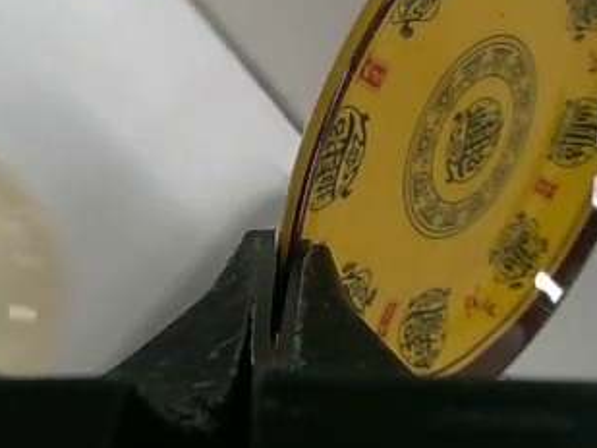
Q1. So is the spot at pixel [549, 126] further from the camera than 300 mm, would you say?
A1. no

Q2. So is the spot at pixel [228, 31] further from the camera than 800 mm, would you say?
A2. no

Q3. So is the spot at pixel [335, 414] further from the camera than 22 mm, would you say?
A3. yes

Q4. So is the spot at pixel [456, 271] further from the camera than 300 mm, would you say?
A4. no

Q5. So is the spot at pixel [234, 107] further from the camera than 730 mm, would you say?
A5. no

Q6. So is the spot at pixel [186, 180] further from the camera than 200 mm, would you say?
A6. yes

